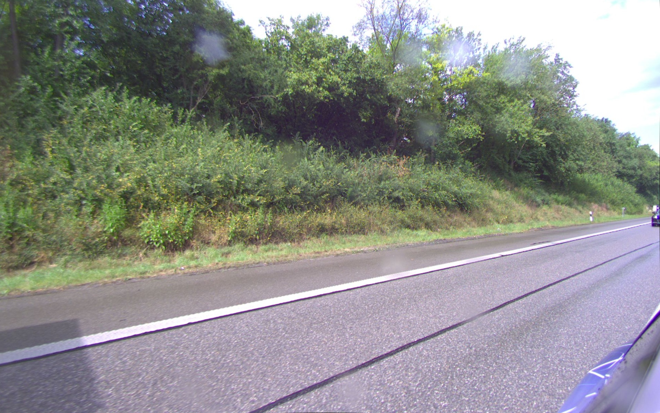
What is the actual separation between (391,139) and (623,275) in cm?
1849

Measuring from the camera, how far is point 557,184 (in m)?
43.7

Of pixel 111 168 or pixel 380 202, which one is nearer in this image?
pixel 111 168

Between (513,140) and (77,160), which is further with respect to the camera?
(513,140)

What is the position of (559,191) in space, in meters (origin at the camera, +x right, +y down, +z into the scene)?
(27.66, -1.25, 40.45)

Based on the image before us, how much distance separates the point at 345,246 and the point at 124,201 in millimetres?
7106

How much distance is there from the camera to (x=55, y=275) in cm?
699

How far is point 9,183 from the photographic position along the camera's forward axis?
8888mm

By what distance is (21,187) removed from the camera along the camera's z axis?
29.5 ft

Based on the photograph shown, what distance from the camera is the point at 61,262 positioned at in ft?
26.9

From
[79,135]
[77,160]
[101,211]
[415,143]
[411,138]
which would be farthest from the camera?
[411,138]

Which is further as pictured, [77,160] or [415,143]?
[415,143]

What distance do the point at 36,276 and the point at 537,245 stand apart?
47.4 ft

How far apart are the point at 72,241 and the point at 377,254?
26.7 ft

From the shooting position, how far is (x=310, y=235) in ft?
43.9

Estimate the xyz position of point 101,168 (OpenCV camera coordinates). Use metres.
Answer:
(-7.06, -1.03, 10.76)

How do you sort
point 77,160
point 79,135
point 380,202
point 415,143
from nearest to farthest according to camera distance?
point 77,160 → point 79,135 → point 380,202 → point 415,143

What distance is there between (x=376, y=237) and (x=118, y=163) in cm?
1027

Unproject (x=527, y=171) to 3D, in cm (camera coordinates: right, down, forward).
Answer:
(2375, -347, 4012)

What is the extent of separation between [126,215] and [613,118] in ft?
277

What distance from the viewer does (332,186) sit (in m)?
15.2

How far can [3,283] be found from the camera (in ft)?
20.3

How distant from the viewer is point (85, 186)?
9.40 meters
